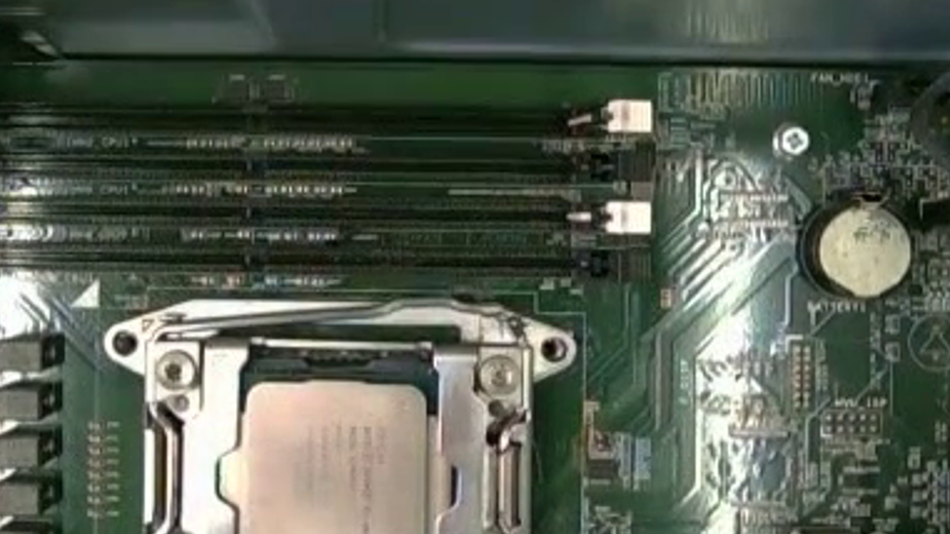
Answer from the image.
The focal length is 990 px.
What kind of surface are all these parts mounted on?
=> They are mounted on a green circuit board that looks like a computer motherboard.
Jaw opening for the round coin battery located at (x=863, y=248), in cm?
=> 2.4 cm
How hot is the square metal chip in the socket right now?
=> I can't tell its temperature from a photo.
The round coin battery located at (x=863, y=248) and the cpu cover located at (x=502, y=460): distance, in cm?
=> 9.0 cm
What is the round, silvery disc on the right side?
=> A coin cell battery
